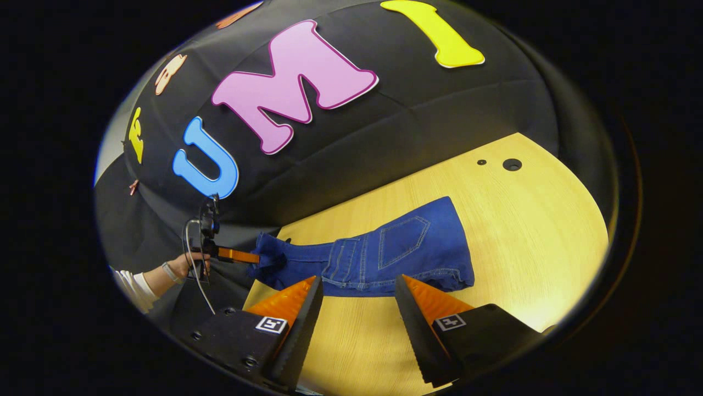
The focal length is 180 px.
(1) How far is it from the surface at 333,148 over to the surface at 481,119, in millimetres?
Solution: Estimated: 428 mm.
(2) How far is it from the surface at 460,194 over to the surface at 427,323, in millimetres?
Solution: Estimated: 365 mm.
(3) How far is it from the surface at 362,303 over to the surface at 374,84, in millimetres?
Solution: Estimated: 524 mm.
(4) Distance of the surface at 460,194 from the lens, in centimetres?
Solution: Around 35.3 cm.
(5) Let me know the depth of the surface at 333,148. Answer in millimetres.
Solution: It's roughly 438 mm from the lens.
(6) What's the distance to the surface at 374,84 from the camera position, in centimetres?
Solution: 30.3 cm or so.
